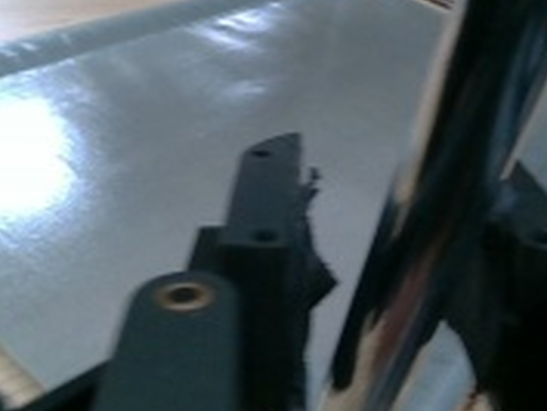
Query: Find which of the spot at (202,378) and the spot at (394,26) lies farther from the camera.
Result: spot at (394,26)
Query: camera to the spot at (258,75) distance pls
[cm] Digits only.
Result: 37.8
Query: I want to know how far the spot at (23,140) is from the camera. [cm] Digits only.
Result: 29.1
Query: How far away does the spot at (72,118) sit from the point where this was shot, in cm? Digits only.
Result: 31.0
Query: The spot at (180,103) is how far from the camera, in cm? Digits only.
Result: 33.8
Query: What is the distance between the spot at (202,378) and the spot at (394,26), measured point to point, in cm? Digits only.
Result: 45.1
Query: Please compute the straight-line distance between the spot at (91,54) and the spot at (258,75). [cm] Digits only.
Result: 9.1
Query: How far is the spot at (180,103) to the spot at (23,140), in cm? Digits only.
Result: 8.0
